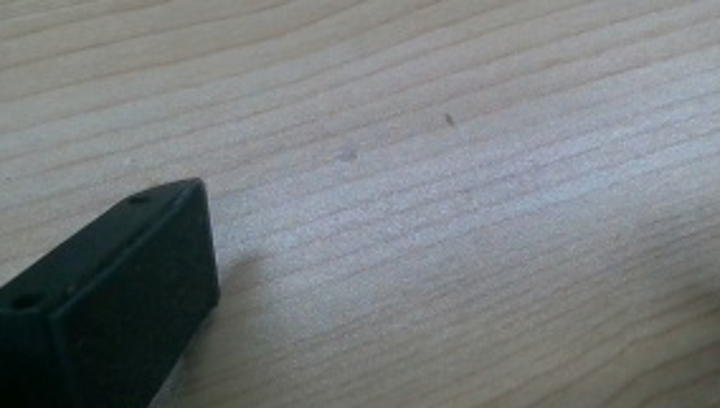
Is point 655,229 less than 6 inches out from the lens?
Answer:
yes
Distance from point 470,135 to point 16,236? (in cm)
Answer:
9.0 centimetres
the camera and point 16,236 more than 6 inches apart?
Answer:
no
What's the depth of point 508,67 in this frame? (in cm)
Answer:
11.7 centimetres
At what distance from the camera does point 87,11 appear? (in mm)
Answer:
132 millimetres
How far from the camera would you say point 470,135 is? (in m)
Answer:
0.112 metres
